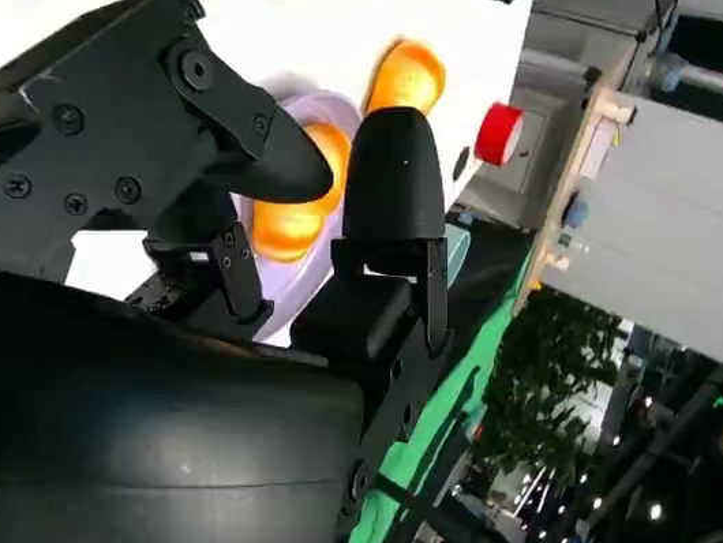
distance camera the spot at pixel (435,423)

It's roughly 1.05 m from the lens.

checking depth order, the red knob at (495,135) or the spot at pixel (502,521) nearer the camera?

Closer: the red knob at (495,135)

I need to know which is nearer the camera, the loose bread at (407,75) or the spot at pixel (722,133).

The closer one is the loose bread at (407,75).

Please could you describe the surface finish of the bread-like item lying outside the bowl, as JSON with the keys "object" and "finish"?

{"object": "bread-like item outside the bowl", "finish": "smooth and shiny"}

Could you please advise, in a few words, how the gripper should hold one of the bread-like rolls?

Gently, to avoid squashing it.

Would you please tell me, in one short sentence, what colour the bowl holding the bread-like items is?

The bowl is light purple.

